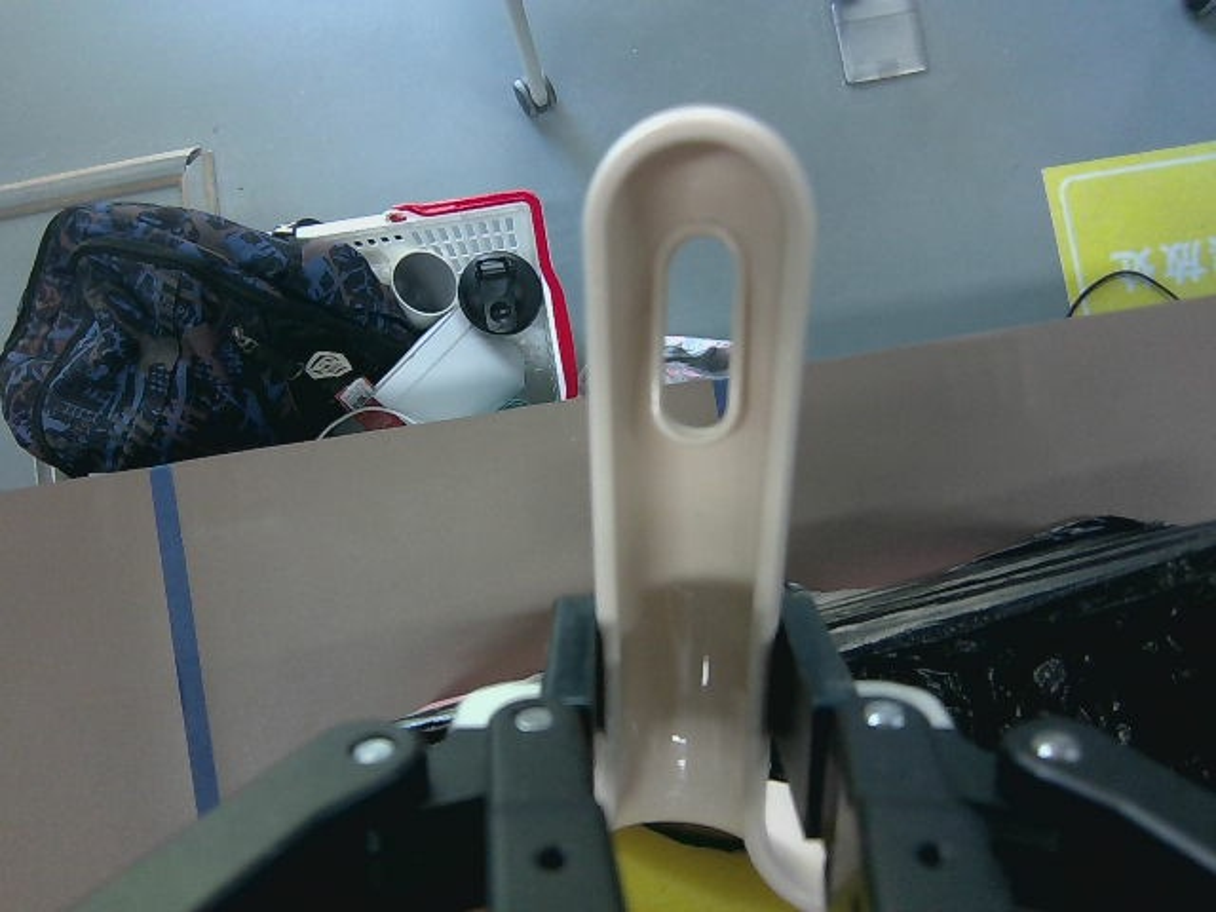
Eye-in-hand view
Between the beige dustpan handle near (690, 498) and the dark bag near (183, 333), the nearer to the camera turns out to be the beige dustpan handle.
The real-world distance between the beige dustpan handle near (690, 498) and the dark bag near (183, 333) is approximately 94.9 centimetres.
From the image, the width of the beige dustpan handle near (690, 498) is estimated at 3.1 centimetres.
